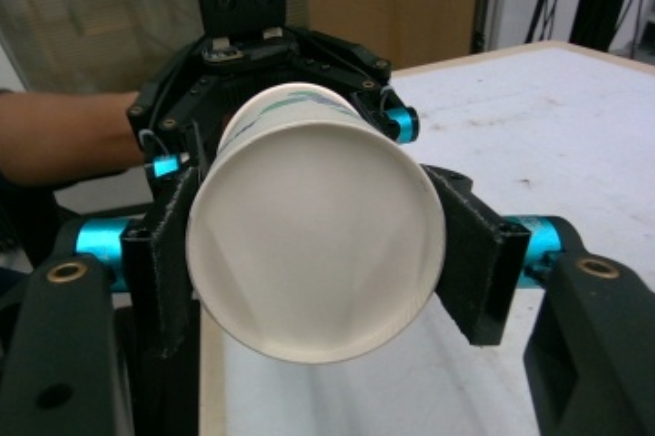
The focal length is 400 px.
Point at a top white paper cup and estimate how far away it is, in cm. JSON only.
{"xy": [315, 249], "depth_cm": 8.2}
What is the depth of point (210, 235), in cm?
8.2
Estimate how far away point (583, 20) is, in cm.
118.6
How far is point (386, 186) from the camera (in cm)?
7.8
